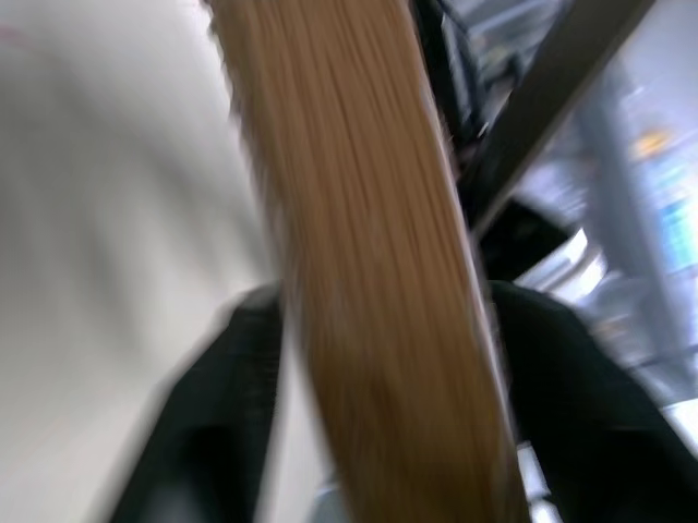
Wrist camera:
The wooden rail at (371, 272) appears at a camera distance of 7 cm.
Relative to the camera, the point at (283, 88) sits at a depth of 7 cm.
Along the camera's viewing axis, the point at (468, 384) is 6 cm out.
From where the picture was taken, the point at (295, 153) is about 7 cm away.
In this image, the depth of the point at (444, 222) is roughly 6 cm.
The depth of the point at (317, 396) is 7 cm.
